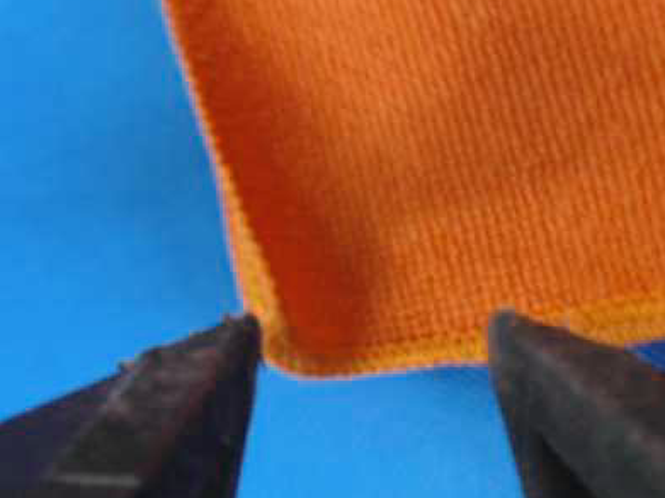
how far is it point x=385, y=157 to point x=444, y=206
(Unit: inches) about 0.5 in
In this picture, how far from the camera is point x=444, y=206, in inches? about 7.4 in
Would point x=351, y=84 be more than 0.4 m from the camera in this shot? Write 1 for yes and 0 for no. 0
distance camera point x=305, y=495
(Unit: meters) about 0.216 m
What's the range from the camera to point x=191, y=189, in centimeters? about 21.2 cm
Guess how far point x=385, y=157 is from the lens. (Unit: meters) about 0.190 m
